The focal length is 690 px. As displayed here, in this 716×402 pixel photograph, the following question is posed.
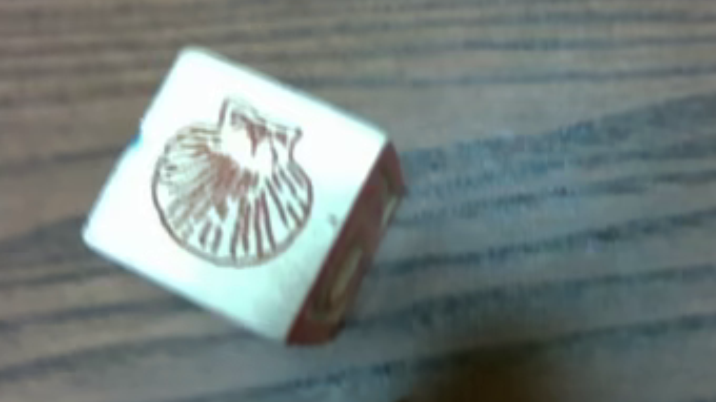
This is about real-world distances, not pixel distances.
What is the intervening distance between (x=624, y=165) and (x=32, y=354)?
4.07 inches

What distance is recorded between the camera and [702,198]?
0.350 ft

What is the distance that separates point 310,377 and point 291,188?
0.040m

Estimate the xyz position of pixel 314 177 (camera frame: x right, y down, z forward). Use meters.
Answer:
(-0.005, -0.003, 0.084)

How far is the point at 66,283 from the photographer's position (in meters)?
0.119

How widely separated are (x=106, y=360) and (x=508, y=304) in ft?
0.219

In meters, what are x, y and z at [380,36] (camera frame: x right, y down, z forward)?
(0.004, -0.028, 0.120)

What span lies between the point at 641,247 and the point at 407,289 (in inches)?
1.51

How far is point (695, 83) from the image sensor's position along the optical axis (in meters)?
0.111

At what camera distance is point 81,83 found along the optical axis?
0.414 feet

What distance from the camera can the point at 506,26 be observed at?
0.385ft

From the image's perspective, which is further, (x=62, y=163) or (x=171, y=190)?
(x=62, y=163)

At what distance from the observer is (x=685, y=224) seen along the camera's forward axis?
10.6 cm

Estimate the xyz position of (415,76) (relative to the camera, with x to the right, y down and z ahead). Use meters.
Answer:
(0.010, -0.021, 0.118)

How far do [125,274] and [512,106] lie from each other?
7.1 cm

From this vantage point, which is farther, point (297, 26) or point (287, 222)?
point (297, 26)

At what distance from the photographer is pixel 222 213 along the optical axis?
85mm

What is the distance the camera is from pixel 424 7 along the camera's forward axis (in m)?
0.120

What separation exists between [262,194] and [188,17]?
0.055 meters

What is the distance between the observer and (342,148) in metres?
0.085

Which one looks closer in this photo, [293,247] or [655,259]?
[293,247]
